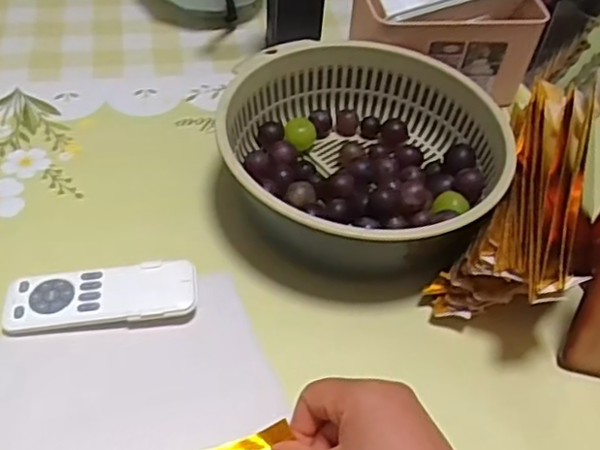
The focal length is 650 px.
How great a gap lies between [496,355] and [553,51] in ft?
1.13

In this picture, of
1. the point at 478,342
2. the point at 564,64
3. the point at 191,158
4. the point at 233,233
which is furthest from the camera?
the point at 564,64

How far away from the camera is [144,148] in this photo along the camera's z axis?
578mm

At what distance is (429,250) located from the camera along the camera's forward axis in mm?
478

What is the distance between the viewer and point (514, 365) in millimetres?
454

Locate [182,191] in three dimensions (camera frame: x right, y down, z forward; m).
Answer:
(-0.098, -0.028, 0.548)

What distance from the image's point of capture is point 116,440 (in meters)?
0.41

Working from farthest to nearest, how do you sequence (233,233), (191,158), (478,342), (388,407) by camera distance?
(191,158) → (233,233) → (478,342) → (388,407)

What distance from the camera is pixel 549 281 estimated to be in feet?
1.34

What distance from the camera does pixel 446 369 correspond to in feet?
1.48

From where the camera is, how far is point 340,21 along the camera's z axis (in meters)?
0.74

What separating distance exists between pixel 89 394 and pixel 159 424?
0.05 metres

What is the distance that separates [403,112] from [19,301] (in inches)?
14.15

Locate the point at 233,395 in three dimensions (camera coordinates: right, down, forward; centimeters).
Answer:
(-4.5, 11.4, 43.7)

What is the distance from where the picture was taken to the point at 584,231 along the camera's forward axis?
489 millimetres

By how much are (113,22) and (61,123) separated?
0.17 metres

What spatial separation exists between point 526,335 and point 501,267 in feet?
0.25

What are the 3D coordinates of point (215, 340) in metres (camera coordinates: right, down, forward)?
(-0.059, 0.081, 0.457)

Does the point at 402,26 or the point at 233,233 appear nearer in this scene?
the point at 233,233

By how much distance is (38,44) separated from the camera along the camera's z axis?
26.61 inches

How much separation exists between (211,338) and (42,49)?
15.24 inches

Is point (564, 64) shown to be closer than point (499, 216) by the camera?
No

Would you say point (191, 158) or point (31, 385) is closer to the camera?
point (31, 385)
